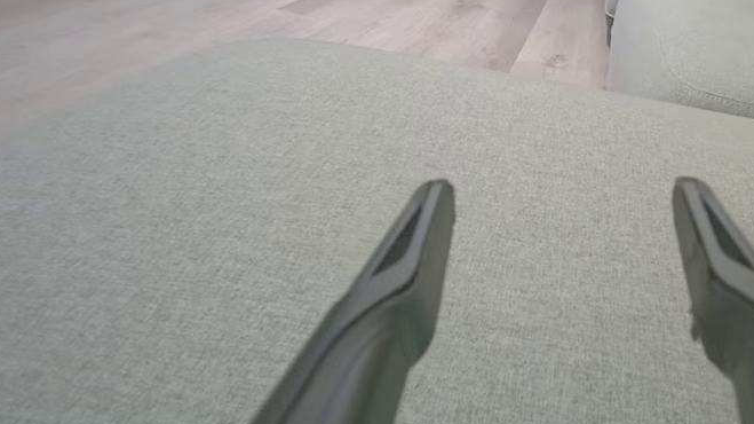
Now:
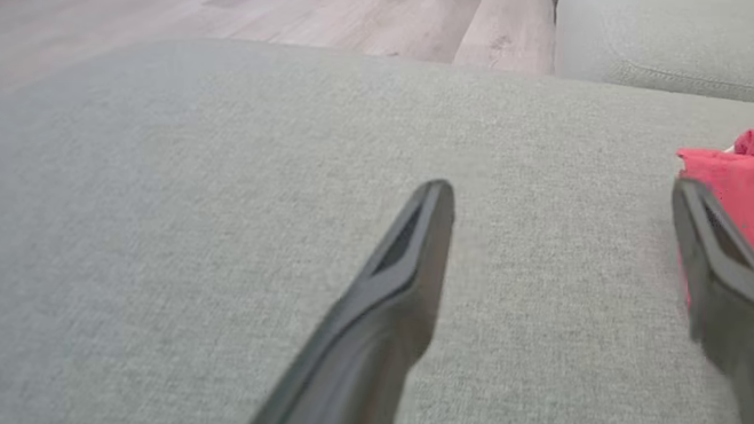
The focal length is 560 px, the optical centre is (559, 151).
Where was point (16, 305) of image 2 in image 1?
[169, 252]
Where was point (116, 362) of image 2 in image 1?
[256, 305]
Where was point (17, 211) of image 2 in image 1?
[162, 175]
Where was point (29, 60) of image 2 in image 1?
[121, 51]
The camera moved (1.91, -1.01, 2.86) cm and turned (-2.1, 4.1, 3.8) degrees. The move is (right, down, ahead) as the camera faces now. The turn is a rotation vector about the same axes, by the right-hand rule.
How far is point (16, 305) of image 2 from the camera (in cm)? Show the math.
In image 1: (169, 252)
Lens distortion: too large to triangulate
Estimated depth ≈ 19.6 cm
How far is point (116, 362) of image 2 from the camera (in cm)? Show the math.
In image 1: (256, 305)
Lens distortion: too large to triangulate
Estimated depth ≈ 18.3 cm
